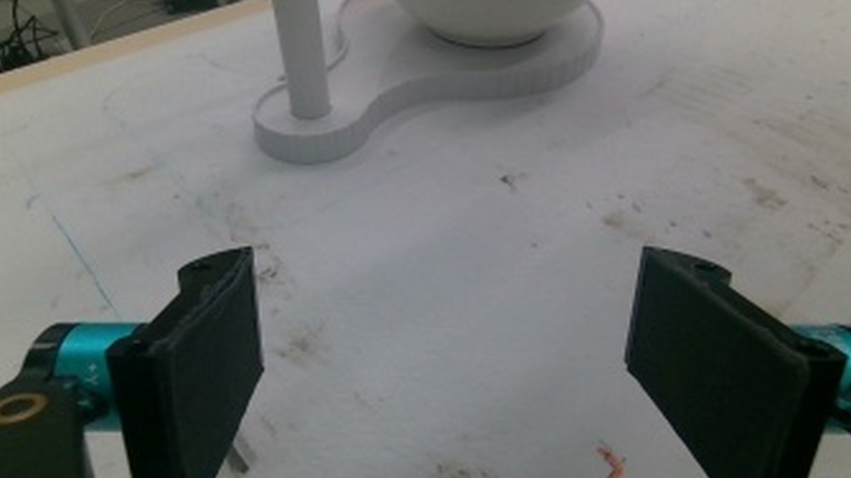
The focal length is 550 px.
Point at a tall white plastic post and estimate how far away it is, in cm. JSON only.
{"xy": [301, 26], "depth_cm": 24.1}
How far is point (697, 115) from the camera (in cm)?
29.6
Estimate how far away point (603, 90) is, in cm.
31.5
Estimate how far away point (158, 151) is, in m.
0.28
